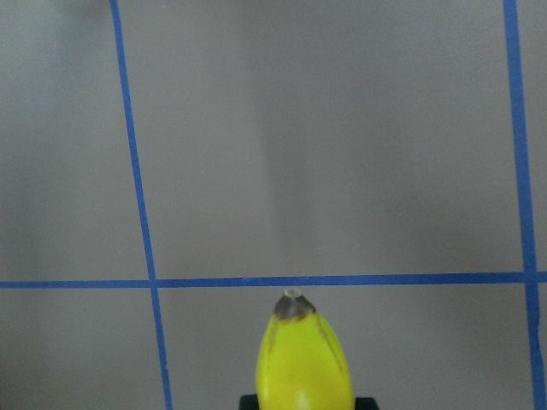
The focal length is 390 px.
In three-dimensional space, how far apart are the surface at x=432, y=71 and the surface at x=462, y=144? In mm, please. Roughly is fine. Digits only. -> 71
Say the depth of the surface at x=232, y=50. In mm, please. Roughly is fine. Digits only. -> 417
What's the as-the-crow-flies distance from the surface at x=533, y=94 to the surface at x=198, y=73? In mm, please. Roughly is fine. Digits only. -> 322
